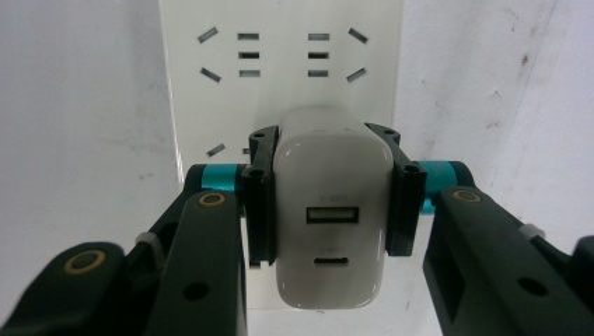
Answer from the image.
Prompt: Quick one: depth of the spot at pixel (370,80)? Give it in mm. Leave out the unit.
Response: 113

Prompt: Quick one: depth of the spot at pixel (81,199)? Give it in mm. Leave out the unit.
Response: 153

Prompt: Quick one: depth of the spot at pixel (388,98)? Give it in mm. Leave out the unit.
Response: 115

Prompt: Quick one: depth of the spot at pixel (377,31)? Give it in mm. Leave out the unit.
Response: 109

